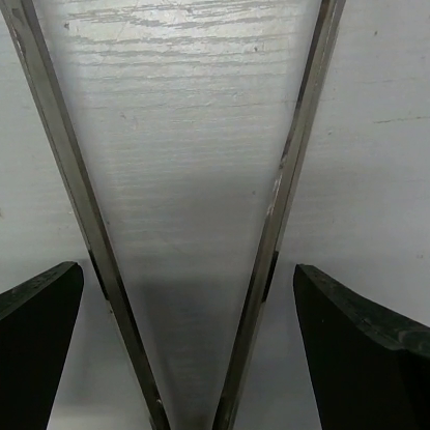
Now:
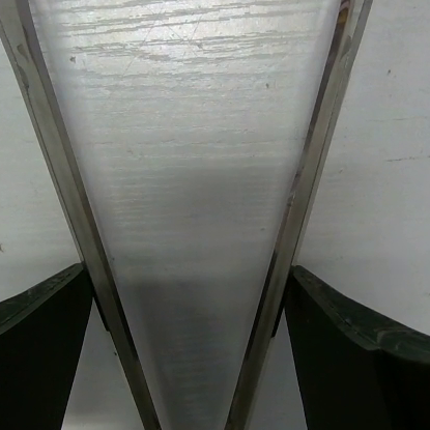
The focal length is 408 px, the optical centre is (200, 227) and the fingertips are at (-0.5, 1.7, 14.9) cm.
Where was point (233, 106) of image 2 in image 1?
[223, 69]
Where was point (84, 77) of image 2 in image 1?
[78, 43]
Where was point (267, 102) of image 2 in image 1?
[256, 65]
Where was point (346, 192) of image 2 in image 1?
[336, 154]
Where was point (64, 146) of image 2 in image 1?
[61, 111]
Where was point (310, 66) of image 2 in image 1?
[299, 29]
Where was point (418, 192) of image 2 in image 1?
[407, 153]
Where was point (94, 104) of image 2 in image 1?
[88, 69]
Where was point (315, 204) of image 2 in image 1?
[304, 169]
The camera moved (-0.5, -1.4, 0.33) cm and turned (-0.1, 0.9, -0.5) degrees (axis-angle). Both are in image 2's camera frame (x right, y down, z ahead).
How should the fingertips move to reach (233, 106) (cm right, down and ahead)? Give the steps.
Same point in image 1: (223, 69)
Lens distortion: small
Corrected for the turn = (223, 69) rotated by (0.1, -0.9, 0.5) degrees = (218, 68)
Parallax in y = 68 - 106 = -38 px
Pixels from centre = 68 - 227 = -159 px
Depth = (focal length * move down - pixels from centre * move ahead) / parallax = (408 * (-1.4) - (-159) * 0.33) / (-38) = (-571.2 - (-52.47)) / (-38) = -518.73 / (-38) = 13.7 cm
Right of the camera = (x - centre x) * depth / focal length = (233 - 200) * 13.7 / 408 = 1.1 cm
Down from the camera = (y - centre y) * depth / focal length = (106 - 227) * 13.7 / 408 = -4.1 cm
Offset = (right, down, depth) - fingertips = (1.1, -4.1, 13.7) - (-0.5, 1.7, 14.9) = (1.6, -5.8, -1.2) cm
Between the fingers? no
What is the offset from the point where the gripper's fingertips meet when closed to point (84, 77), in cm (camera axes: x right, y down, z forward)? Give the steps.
Same point in image 1: (78, 43)
Lens distortion: small
Corrected for the turn = (78, 43) rotated by (0.1, -0.9, 0.5) degrees = (73, 40)
Parallax in y = 40 - 77 = -37 px
Pixels from centre = 40 - 227 = -187 px
Depth = (focal length * move down - pixels from centre * move ahead) / parallax = (408 * (-1.4) - (-187) * 0.33) / (-37) = (-571.2 - (-61.71)) / (-37) = -509.49 / (-37) = 13.8 cm
Right of the camera = (x - centre x) * depth / focal length = (84 - 200) * 13.8 / 408 = -3.9 cm
Down from the camera = (y - centre y) * depth / focal length = (77 - 227) * 13.8 / 408 = -5.1 cm
Offset = (right, down, depth) - fingertips = (-3.9, -5.1, 13.8) - (-0.5, 1.7, 14.9) = (-3.4, -6.8, -1.1) cm
Between the fingers? no
